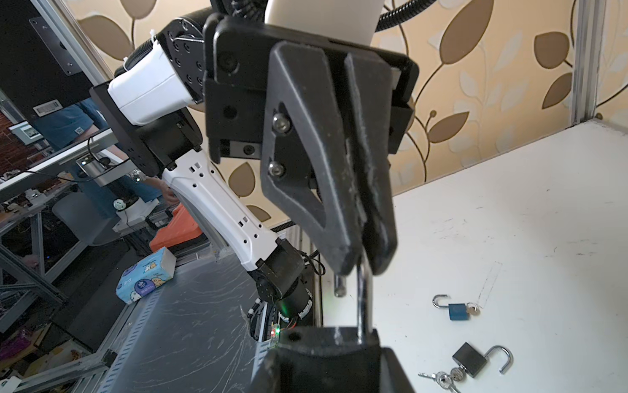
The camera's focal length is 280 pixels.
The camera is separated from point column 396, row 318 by 45.9 cm.
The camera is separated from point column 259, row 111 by 13.5 cm.
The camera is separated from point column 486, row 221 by 53.8 cm.
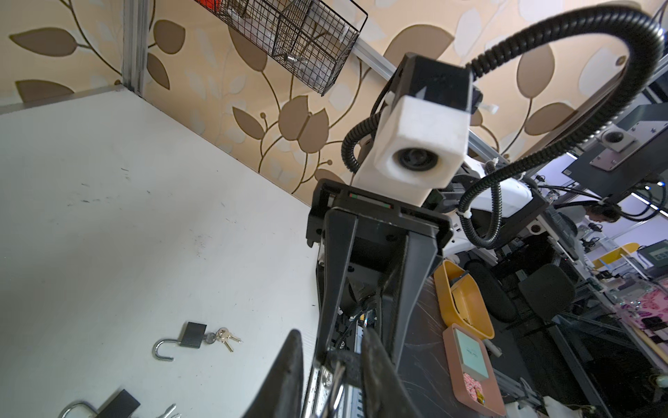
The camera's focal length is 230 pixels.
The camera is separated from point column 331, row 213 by 14.9 cm.
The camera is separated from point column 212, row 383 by 34.7 cm.
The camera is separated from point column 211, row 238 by 49.1 cm.
